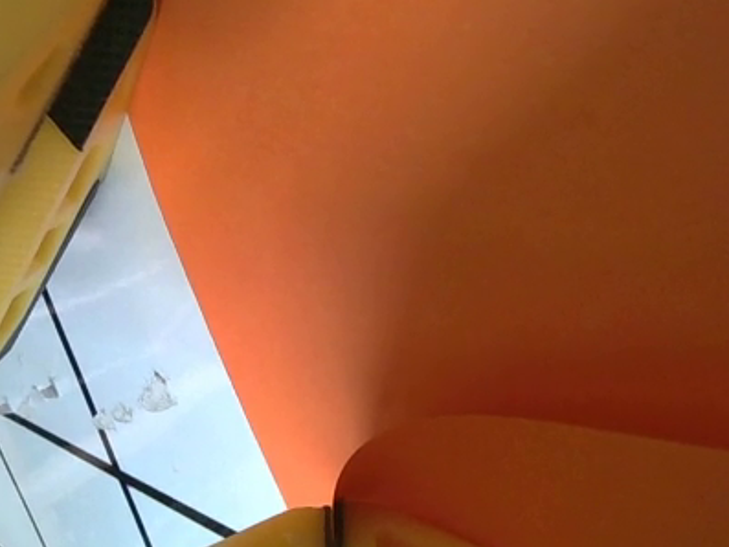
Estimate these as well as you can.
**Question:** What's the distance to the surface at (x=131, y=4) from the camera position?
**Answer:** 3.3 inches.

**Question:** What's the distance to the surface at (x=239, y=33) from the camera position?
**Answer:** 3.2 inches.

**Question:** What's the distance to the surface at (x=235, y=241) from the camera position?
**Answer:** 3.9 inches.

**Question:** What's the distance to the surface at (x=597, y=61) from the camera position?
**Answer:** 2.3 inches.

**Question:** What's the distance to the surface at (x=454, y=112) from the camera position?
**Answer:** 2.7 inches.

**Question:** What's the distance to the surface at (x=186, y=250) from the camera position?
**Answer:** 4.2 inches.

